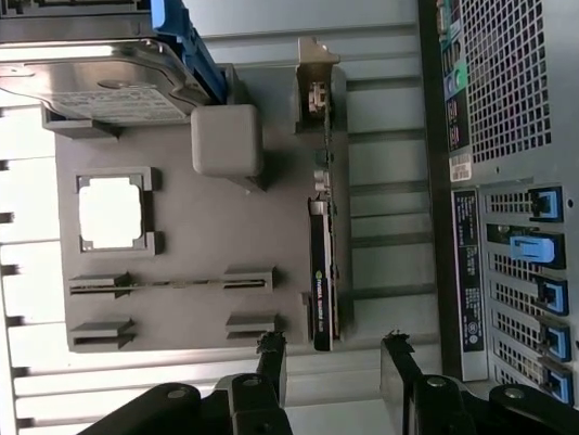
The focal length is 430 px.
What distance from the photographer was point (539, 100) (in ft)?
0.62

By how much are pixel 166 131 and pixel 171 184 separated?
0.04m

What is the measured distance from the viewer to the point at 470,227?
30.5 centimetres

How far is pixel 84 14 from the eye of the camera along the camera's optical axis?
0.17 metres

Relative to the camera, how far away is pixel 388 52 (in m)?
0.32

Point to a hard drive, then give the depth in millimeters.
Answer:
[85,79], 205 millimeters

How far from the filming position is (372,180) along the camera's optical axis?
324mm

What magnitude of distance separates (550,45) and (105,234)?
289 millimetres

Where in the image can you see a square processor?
(112, 212)

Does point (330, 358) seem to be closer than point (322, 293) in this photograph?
No

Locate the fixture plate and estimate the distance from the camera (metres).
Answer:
(192,230), 0.324 metres

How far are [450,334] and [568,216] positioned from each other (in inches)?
6.49

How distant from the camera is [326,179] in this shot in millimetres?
243

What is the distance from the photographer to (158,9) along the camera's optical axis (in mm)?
162

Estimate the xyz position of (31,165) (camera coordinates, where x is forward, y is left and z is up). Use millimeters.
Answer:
(332, 196, 39)

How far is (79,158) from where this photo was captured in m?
0.33

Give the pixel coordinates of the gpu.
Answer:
(324, 273)

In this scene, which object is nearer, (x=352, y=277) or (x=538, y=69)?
(x=538, y=69)

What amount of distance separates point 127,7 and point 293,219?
18.4 centimetres

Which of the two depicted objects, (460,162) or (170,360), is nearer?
(460,162)

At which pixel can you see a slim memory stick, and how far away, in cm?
(171,281), 32.2 cm

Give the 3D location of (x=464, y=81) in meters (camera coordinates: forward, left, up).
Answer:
(0.269, -0.112, 0.087)
